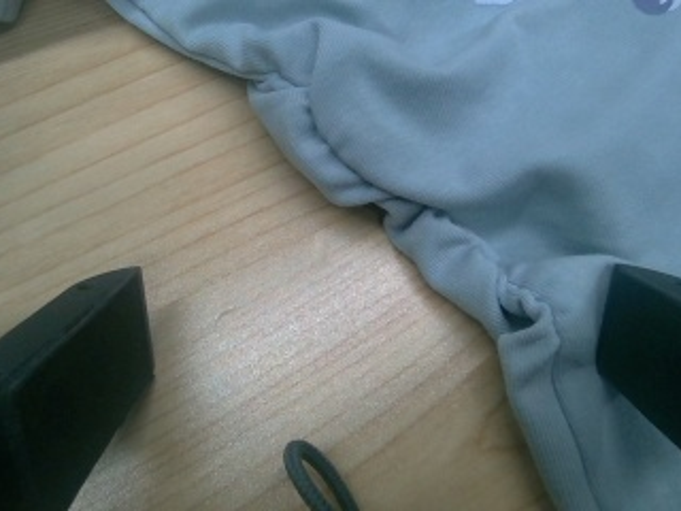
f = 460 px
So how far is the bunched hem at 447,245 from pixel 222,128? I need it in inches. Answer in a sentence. The estimated distance from pixel 222,128 to the bunched hem at 447,245 is 3 inches.
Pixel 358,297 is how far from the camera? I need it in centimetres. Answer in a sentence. The range from the camera to pixel 358,297 is 11 centimetres.
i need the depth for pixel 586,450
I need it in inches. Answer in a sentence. From where the picture was taken, pixel 586,450 is about 3 inches away.
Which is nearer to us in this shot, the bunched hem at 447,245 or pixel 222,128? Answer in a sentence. Of the bunched hem at 447,245 and pixel 222,128, the camera is closer to the bunched hem at 447,245.
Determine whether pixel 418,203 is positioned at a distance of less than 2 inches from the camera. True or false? False
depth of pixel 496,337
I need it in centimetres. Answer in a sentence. The depth of pixel 496,337 is 9 centimetres.
